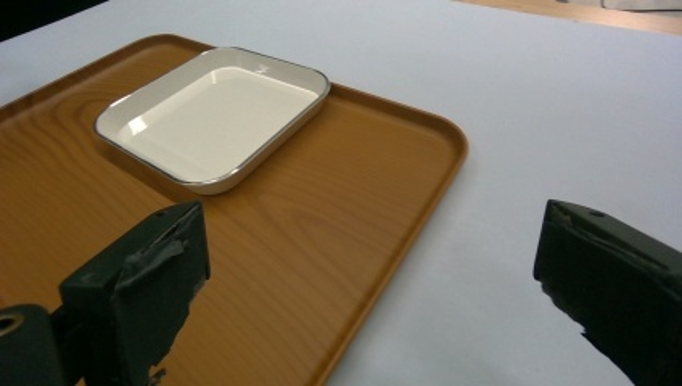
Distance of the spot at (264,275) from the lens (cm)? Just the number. 19.7
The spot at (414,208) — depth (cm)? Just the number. 21.9
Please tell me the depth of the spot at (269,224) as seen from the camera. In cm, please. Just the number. 22.0
